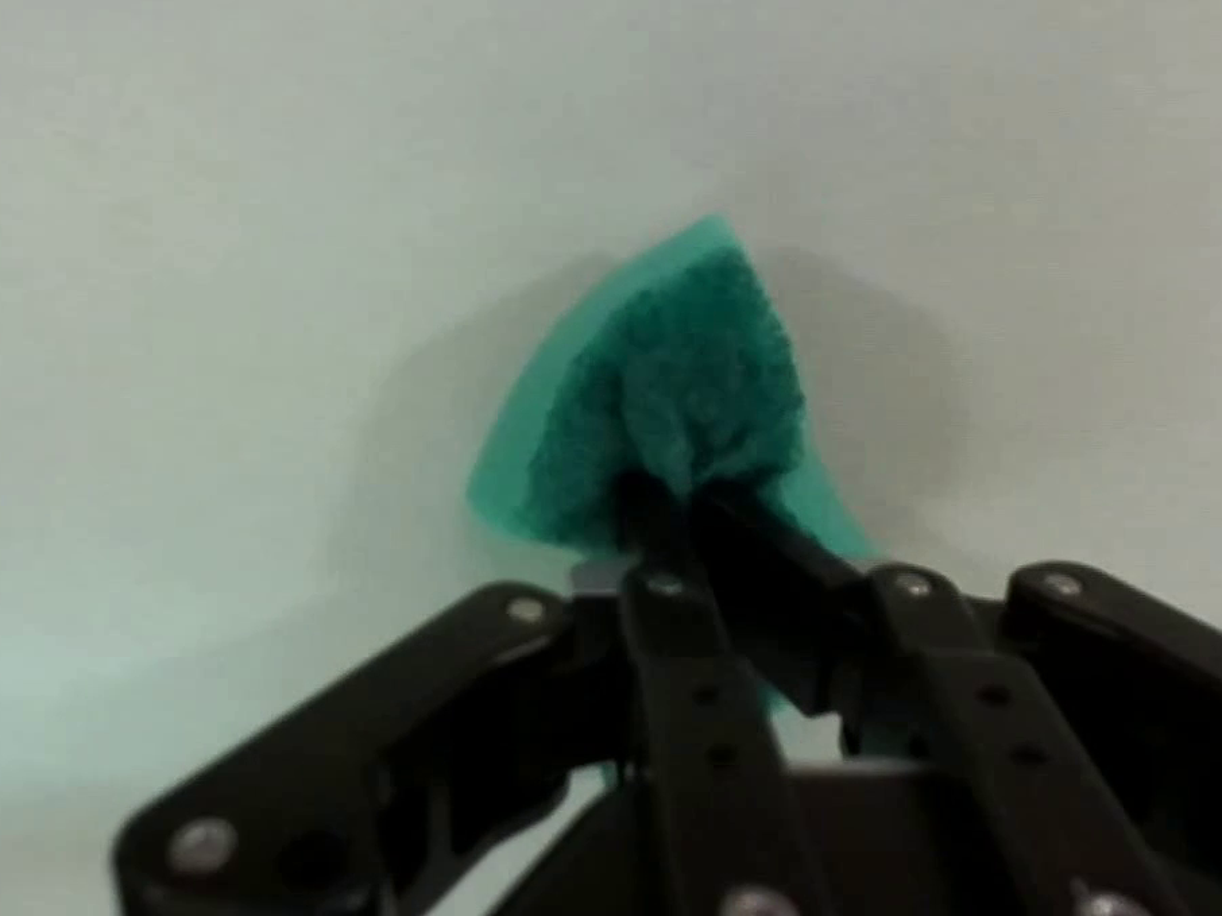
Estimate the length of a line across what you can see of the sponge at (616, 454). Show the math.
True span ~ 6.0 cm
Edge pixels: (474, 510), (802, 381)
Span in pixels = sqrt((802 - 474)**2 + (510 - 381)**2) = 352 px
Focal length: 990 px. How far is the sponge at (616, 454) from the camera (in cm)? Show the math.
Distance = focal length * true span / span in pixels = 990 * 6.0 / 352 = 16.9 cm
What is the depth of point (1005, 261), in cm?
17.6
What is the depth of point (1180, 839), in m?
0.103
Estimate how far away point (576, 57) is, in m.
0.165
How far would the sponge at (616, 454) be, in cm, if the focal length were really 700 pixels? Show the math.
Distance = focal length * true span / span in pixels = 700 * 6.0 / 352 = 11.9 cm
